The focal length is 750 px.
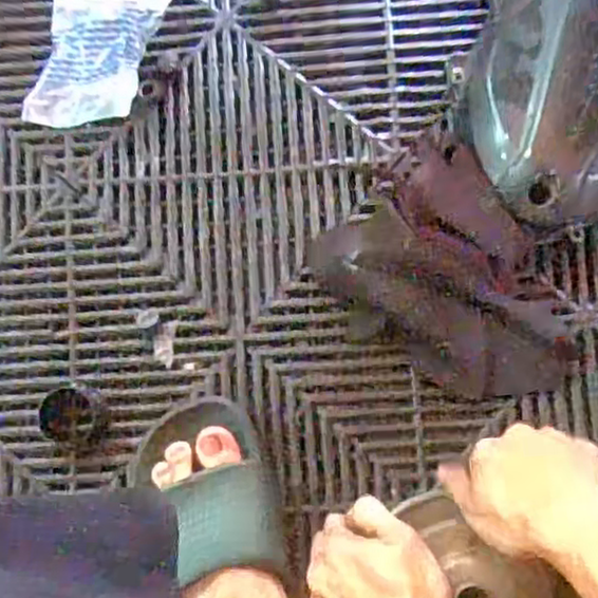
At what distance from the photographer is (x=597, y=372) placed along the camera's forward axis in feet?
2.029

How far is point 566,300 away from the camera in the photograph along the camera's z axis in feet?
2.027

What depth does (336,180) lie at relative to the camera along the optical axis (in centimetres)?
64.8

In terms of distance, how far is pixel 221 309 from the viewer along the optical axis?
2.084ft

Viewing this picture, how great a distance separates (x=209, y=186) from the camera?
25.92 inches

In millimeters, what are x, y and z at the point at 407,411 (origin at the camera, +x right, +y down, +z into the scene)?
(88, 92, 613)

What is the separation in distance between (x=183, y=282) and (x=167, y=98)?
0.532ft

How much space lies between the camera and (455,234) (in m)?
0.622

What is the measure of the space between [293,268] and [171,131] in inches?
6.38

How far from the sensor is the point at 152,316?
2.059ft

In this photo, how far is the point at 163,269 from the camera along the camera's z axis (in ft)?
2.108

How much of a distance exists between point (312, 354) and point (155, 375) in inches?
5.16

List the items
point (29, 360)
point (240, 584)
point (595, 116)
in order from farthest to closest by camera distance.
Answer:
point (29, 360) > point (595, 116) > point (240, 584)

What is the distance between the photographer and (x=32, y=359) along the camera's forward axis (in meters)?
0.627

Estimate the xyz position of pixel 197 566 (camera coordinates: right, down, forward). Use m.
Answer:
(-0.072, 0.191, 0.525)

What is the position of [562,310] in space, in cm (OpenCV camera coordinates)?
(21.2, 0.9, 61.6)

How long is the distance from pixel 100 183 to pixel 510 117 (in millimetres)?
341

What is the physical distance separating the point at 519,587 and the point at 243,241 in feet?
1.132

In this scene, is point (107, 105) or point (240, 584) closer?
point (240, 584)

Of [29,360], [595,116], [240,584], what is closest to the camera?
[240,584]

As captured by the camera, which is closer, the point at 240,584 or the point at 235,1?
the point at 240,584

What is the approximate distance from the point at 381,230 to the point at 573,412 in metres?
0.213
